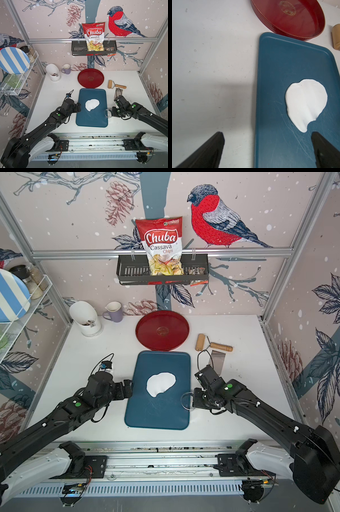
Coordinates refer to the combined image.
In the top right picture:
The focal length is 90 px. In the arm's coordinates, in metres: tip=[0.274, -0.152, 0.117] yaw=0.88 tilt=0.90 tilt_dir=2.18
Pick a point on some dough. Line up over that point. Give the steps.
Dough: at (306, 101)
Spot straight below the gripper: (251, 129)
Gap right in the picture ≈ 0.132 m
Gap up in the picture ≈ 0.057 m
Picture right, in the arm's axes = (cos(yaw), sin(yaw)) = (cos(0.88), sin(0.88)) = (0.637, 0.771)
Picture up, in the arm's axes = (-sin(yaw), cos(yaw)) = (-0.771, 0.637)
Move = gap right × picture right + gap up × picture up = 0.132 × (0.637, 0.771) + 0.057 × (-0.771, 0.637) = (0.040, 0.138) m
New position = tip + move = (0.274, -0.152) + (0.040, 0.138) = (0.314, -0.014) m
Distance to move = √(0.040² + 0.138²) = 0.144 m
Lined up before the move (within 0.02 m)? 0.144 ≥ 0.02, so no
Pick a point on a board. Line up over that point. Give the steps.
Board: at (274, 64)
Spot straight below the gripper: (251, 129)
Gap right in the picture ≈ 0.050 m
Gap up in the picture ≈ 0.144 m
Picture right, in the arm's axes = (cos(yaw), sin(yaw)) = (cos(0.88), sin(0.88)) = (0.637, 0.771)
Picture up, in the arm's axes = (-sin(yaw), cos(yaw)) = (-0.771, 0.637)
Move = gap right × picture right + gap up × picture up = 0.050 × (0.637, 0.771) + 0.144 × (-0.771, 0.637) = (-0.079, 0.130) m
New position = tip + move = (0.274, -0.152) + (-0.079, 0.130) = (0.195, -0.022) m
Distance to move = √((-0.079)² + 0.130²) = 0.152 m
Lined up before the move (within 0.02 m)? 0.152 ≥ 0.02, so no
